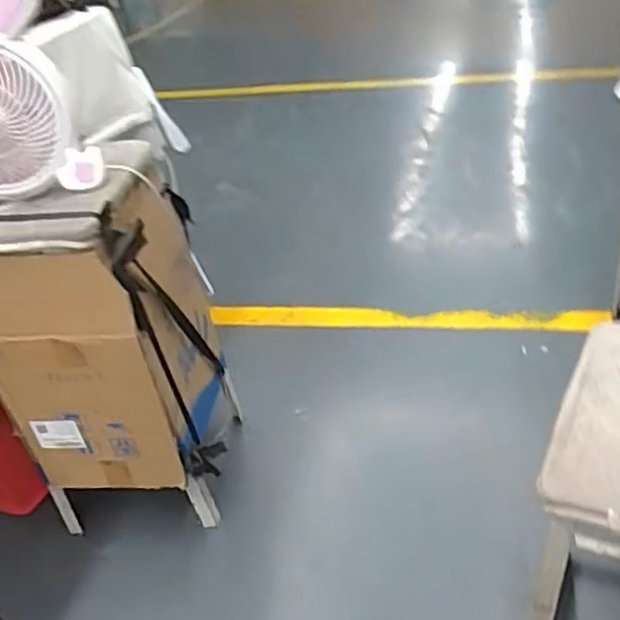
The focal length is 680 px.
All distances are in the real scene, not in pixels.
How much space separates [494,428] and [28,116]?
3.211 feet

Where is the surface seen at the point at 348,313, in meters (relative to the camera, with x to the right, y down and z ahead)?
(0.104, 0.015, 1.768)

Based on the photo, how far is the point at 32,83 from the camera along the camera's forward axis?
0.944 m

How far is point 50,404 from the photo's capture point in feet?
3.564

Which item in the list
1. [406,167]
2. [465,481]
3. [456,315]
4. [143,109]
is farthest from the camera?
[406,167]

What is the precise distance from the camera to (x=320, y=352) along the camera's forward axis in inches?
63.55

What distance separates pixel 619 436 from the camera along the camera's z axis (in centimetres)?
65.8

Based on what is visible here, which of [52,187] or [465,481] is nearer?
[52,187]

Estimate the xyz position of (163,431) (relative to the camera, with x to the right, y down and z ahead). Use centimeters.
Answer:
(-22.7, 19.6, 108.7)

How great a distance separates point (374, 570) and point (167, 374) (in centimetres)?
50.6

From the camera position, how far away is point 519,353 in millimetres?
1550

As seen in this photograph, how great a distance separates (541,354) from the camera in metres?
1.539

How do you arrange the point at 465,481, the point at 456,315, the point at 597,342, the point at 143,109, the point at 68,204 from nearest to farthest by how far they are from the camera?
the point at 597,342 → the point at 68,204 → the point at 465,481 → the point at 143,109 → the point at 456,315

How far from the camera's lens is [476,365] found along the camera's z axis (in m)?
1.538

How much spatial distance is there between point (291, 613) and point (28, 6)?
0.974m

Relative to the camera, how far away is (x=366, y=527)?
1233 millimetres

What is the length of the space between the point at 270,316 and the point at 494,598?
95.2 centimetres

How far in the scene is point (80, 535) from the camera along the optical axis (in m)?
1.283

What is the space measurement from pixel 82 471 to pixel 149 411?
0.192 meters

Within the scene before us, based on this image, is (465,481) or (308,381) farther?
(308,381)

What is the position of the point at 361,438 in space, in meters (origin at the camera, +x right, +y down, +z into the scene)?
(0.110, 0.271, 1.398)

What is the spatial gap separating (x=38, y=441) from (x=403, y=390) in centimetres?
74.4
